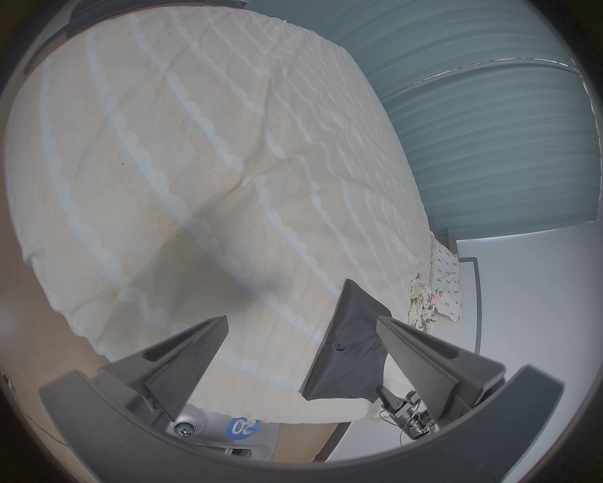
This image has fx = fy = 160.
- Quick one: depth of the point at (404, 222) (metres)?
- 0.597 meters
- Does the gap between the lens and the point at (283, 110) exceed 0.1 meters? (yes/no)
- yes
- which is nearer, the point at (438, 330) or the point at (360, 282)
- the point at (360, 282)
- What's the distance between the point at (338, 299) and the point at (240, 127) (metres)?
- 0.287 meters
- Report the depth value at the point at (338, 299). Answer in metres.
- 0.261 meters
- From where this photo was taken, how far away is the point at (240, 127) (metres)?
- 0.165 meters
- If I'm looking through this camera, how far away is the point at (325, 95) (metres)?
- 0.313 meters
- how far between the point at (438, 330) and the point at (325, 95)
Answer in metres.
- 1.651 meters
